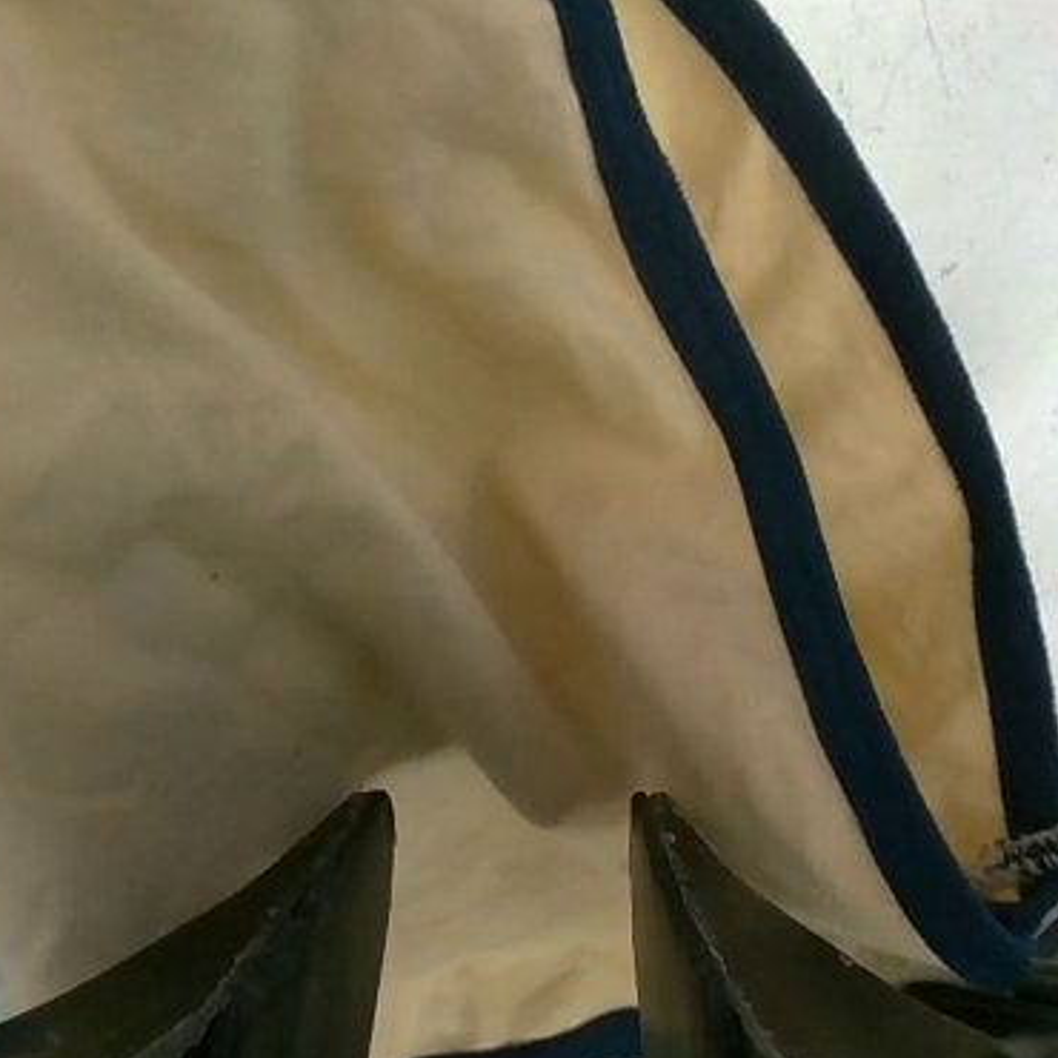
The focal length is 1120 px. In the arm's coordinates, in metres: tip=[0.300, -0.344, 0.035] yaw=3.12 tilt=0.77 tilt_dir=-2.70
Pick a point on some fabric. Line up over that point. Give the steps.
Fabric: pixel (307, 364)
Going straight down, the gripper lands at: (441, 750)
Offset right in the image ≈ -0.012 m
Offset up in the image ≈ 0.057 m
Image right, in the arm's axes = (cos(yaw), sin(yaw)) = (cos(3.12), sin(3.12)) = (-1.000, 0.022)
Image up, in the arm's axes = (-sin(yaw), cos(yaw)) = (-0.022, -1.000)
Move = offset right · image right + offset up · image up = -0.012 · (-1.000, 0.022) + 0.057 · (-0.022, -1.000) = (0.011, -0.057) m
Target = tip + move = (0.300, -0.344) + (0.011, -0.057) = (0.311, -0.401) m
Length of the move = √(0.011² + (-0.057)²) = 0.058 m
Lined up to begin with (within 0.02 m)? 0.058 ≥ 0.02, so no
